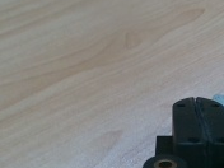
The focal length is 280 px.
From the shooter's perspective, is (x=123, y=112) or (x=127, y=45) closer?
(x=123, y=112)

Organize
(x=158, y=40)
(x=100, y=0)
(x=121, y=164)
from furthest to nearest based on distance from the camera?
(x=100, y=0), (x=158, y=40), (x=121, y=164)

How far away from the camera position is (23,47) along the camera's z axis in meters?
0.205

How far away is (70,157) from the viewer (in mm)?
152

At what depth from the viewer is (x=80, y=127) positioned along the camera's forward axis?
0.161m

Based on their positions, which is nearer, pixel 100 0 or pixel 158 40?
pixel 158 40

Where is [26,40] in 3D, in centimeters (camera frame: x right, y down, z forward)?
(-5.8, -3.0, 20.9)

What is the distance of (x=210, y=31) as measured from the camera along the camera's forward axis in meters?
0.186

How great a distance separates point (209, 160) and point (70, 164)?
3.55 inches

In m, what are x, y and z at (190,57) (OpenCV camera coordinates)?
(0.051, -0.017, 0.176)

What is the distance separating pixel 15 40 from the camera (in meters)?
0.211

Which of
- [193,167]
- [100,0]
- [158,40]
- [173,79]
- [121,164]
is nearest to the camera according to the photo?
[193,167]

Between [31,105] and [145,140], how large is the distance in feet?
0.240

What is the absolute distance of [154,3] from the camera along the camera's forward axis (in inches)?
8.30

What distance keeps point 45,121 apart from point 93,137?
0.031 meters

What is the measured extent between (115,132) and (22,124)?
0.179 ft

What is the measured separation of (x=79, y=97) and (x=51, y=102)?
0.017 meters

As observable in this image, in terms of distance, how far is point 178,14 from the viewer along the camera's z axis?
0.656 feet

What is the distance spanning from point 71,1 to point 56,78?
0.071 meters

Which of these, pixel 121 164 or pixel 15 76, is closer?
pixel 121 164

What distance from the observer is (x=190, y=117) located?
98 millimetres

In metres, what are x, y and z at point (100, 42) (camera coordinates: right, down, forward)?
(-0.007, -0.028, 0.197)

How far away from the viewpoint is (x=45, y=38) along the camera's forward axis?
0.679 ft
